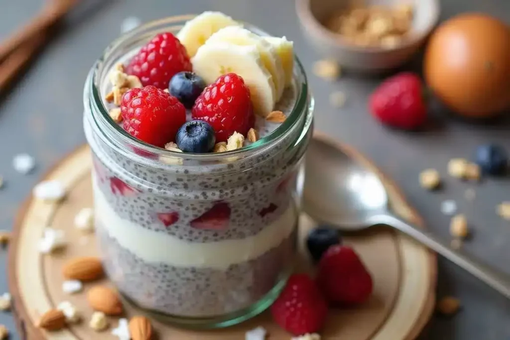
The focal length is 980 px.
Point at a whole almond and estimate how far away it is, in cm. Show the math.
Location: (83, 269)
Edge pixels: (62, 270), (102, 268)
Span in pixels = sqrt((102 - 62)**2 + (270 - 268)**2) = 40 px
Physical span ~ 1.6 cm
Distance from the camera = focal length * physical span / span in pixels = 980 * 1.6 / 40 = 39.2 cm
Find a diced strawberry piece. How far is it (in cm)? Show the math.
Location: (213, 218)
Edge pixels: (192, 227), (230, 210)
Span in pixels = sqrt((230 - 192)**2 + (227 - 210)**2) = 42 px
Physical span ~ 1.4 cm
Distance from the camera = focal length * physical span / span in pixels = 980 * 1.4 / 42 = 32.7 cm
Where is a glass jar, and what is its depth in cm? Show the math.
Location: (195, 209)
Edge pixels: (109, 46), (252, 314)
Span in pixels = sqrt((252 - 109)**2 + (314 - 46)**2) = 304 px
Physical span ~ 11.0 cm
Distance from the camera = focal length * physical span / span in pixels = 980 * 11.0 / 304 = 35.5 cm
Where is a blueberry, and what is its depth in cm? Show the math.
Location: (195, 137)
Edge pixels: (175, 137), (215, 136)
Span in pixels = sqrt((215 - 175)**2 + (137 - 136)**2) = 40 px
Physical span ~ 1.3 cm
Distance from the camera = focal length * physical span / span in pixels = 980 * 1.3 / 40 = 31.9 cm
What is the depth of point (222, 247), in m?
0.35
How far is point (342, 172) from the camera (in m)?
0.44
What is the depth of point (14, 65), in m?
0.50
